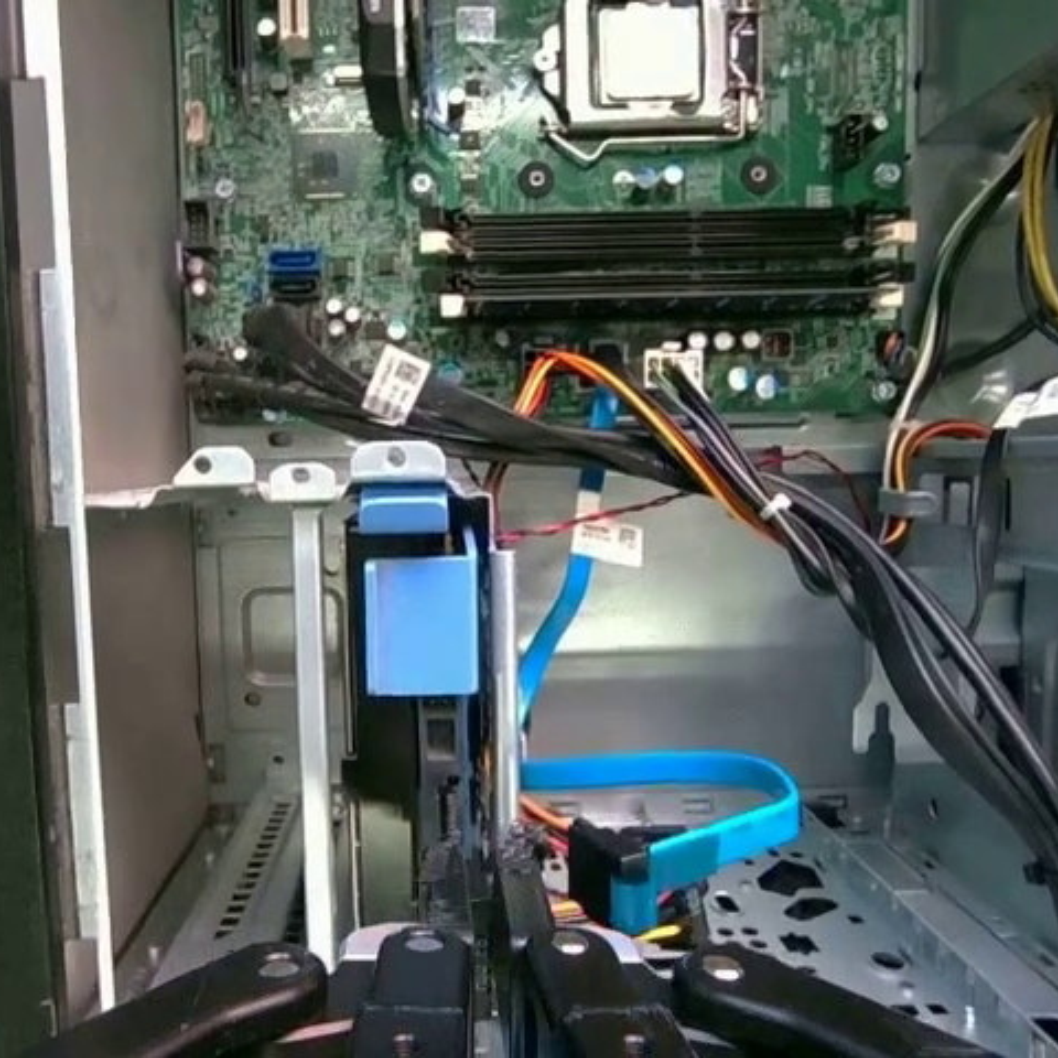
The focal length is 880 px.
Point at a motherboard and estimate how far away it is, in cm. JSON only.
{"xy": [479, 186], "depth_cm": 29.3}
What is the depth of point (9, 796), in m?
0.15
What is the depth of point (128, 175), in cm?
24.6
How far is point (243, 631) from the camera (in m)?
0.32
